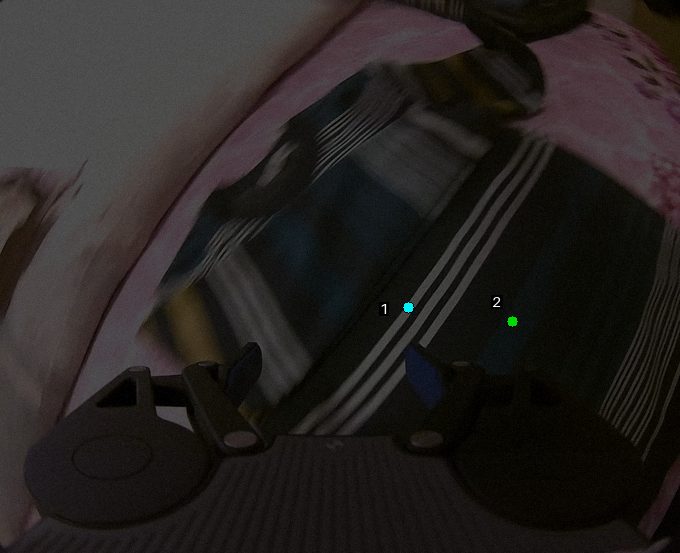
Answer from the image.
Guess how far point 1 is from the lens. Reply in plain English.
Roughly 256 mm from the viewpoint.

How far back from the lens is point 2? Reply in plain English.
226 mm.

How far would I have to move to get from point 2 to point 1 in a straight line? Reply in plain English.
Somewhere around 88 mm.

